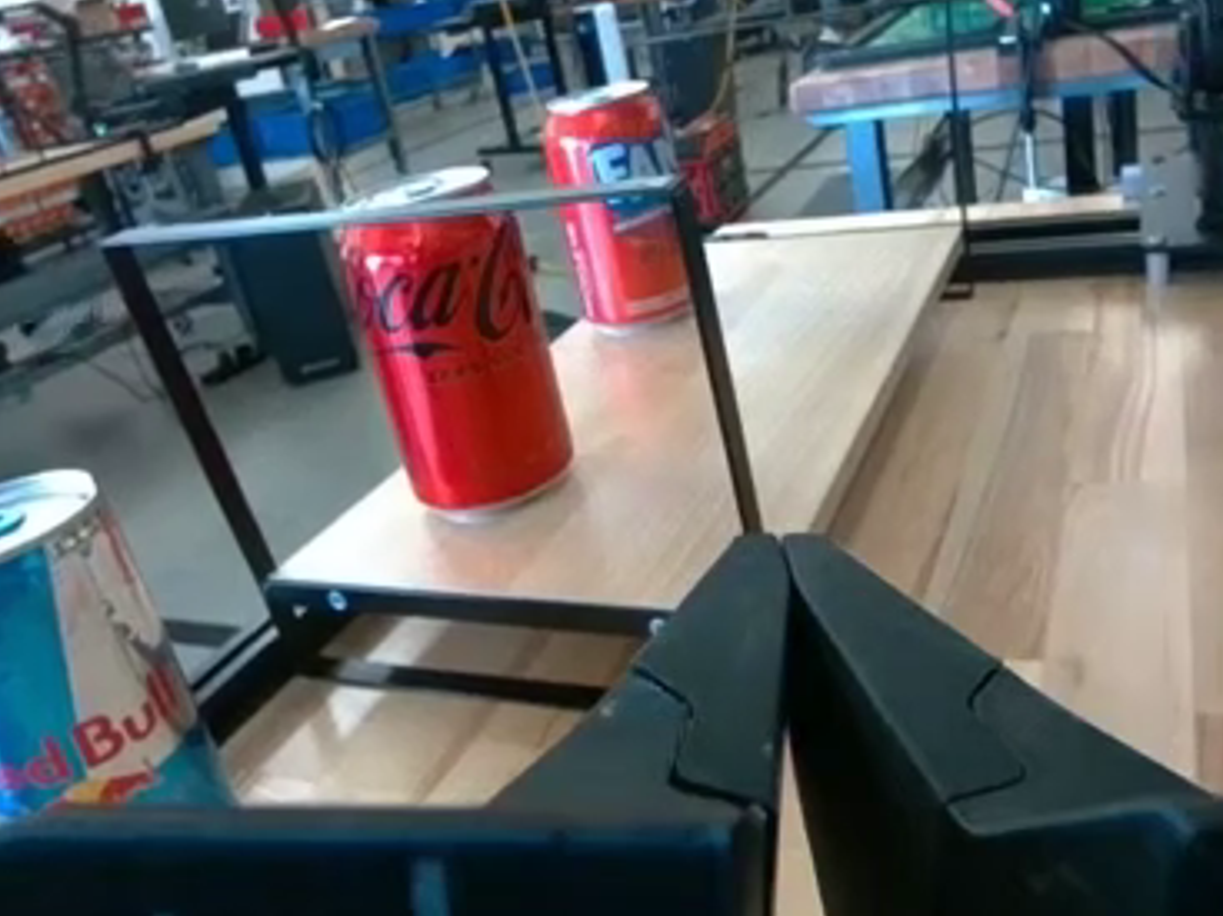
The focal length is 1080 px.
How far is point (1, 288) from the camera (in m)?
2.987
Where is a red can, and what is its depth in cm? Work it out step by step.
Location: (438, 271)
Endpoints: (426, 220), (495, 511)
Size in the image = sqrt((495 - 426)**2 + (511 - 220)**2) = 299 px
Real size ~ 11.2 cm
Distance = focal length * real size / size in the image = 1080 * 11.2 / 299 = 40.5 cm
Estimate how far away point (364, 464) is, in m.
2.807
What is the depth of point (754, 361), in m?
0.514
